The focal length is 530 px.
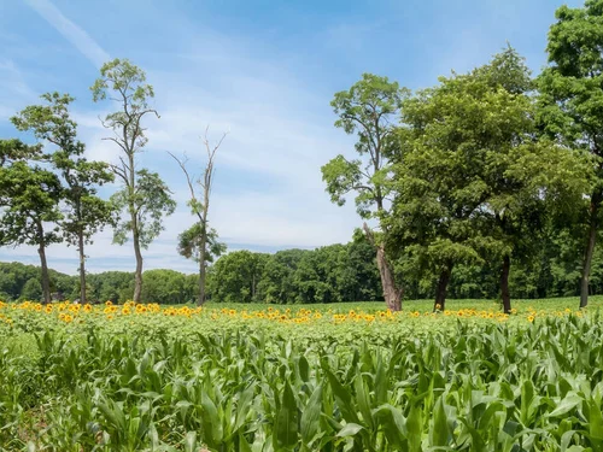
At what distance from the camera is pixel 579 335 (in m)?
4.79

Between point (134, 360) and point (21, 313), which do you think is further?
point (21, 313)

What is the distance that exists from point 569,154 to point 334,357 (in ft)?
53.9

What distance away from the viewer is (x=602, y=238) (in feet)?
72.0

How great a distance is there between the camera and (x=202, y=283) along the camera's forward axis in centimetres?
2462

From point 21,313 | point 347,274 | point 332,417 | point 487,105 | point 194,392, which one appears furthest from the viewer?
point 347,274

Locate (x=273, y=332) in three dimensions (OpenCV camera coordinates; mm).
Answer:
(-413, 1541, 7635)

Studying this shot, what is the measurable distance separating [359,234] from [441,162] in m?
5.66

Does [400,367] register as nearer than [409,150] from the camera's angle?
Yes

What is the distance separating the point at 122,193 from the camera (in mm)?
26034

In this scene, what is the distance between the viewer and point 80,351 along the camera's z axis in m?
5.30

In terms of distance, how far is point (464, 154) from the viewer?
19.2 metres

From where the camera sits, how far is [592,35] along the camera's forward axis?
68.6 ft

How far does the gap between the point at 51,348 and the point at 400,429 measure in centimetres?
447

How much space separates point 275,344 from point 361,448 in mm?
3165

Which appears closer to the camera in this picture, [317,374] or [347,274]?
[317,374]

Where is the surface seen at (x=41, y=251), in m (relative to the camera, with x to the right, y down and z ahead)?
(-13.13, 1.28, 26.17)

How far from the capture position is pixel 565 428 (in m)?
2.59

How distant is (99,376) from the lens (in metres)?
4.98

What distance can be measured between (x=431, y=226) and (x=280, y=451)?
17.5 m

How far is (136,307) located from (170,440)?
875 cm

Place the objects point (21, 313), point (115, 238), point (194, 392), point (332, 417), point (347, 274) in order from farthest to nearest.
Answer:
point (347, 274)
point (115, 238)
point (21, 313)
point (194, 392)
point (332, 417)

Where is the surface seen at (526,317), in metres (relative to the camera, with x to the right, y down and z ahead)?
(4.68, 1.91, 11.14)
